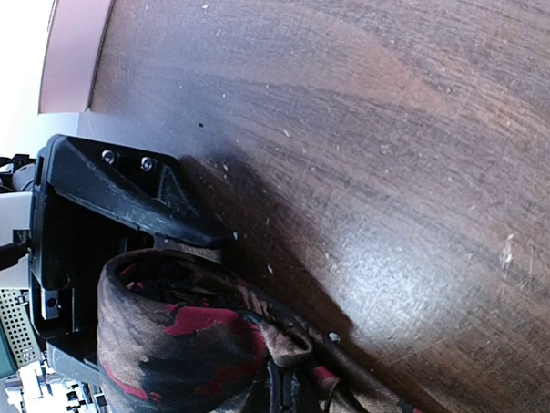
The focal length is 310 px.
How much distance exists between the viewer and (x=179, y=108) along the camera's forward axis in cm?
15.3

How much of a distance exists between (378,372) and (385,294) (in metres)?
0.024

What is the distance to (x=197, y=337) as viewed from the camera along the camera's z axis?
0.261 ft

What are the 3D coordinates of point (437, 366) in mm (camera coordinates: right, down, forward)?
(40, 39, 62)

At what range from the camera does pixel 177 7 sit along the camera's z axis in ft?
0.528

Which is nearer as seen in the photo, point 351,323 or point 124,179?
point 351,323

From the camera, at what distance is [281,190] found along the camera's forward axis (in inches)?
3.90

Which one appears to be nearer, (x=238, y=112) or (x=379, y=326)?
(x=379, y=326)

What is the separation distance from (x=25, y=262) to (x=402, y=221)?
17.0 cm

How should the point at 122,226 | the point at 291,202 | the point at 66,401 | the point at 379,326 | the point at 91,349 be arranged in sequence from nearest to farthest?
the point at 379,326 < the point at 291,202 < the point at 91,349 < the point at 122,226 < the point at 66,401

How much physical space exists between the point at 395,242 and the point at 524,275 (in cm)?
3.2

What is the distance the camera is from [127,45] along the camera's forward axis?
24.2cm

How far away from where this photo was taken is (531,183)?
0.046 m

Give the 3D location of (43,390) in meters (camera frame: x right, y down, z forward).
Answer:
(-2.528, 1.997, 2.281)

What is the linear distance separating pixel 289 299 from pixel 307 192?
36mm

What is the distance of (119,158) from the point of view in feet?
0.408

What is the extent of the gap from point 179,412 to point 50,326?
9.7cm

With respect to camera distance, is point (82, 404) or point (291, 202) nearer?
point (291, 202)

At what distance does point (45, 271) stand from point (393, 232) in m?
0.139

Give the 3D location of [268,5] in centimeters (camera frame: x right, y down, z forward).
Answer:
(-0.3, -7.6, 10.0)

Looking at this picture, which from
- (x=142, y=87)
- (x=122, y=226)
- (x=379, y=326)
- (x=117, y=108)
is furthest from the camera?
(x=117, y=108)

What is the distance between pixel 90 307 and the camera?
0.133 meters

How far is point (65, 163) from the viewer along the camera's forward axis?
3.95 inches
